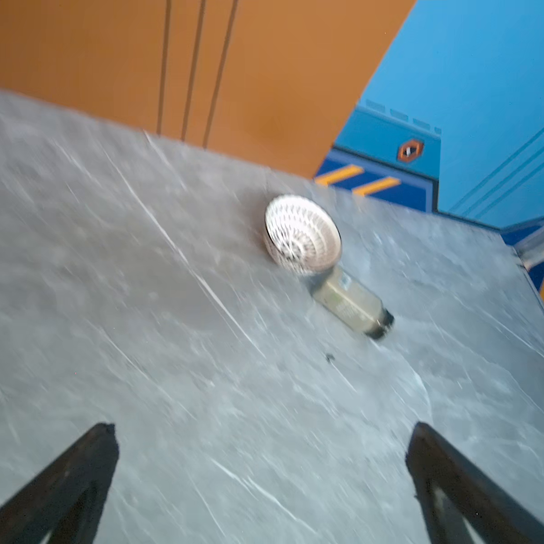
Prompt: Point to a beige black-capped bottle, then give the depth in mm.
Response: (x=349, y=306), 402 mm

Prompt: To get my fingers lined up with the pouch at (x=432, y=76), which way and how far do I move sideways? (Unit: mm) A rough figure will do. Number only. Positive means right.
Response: Not in frame.

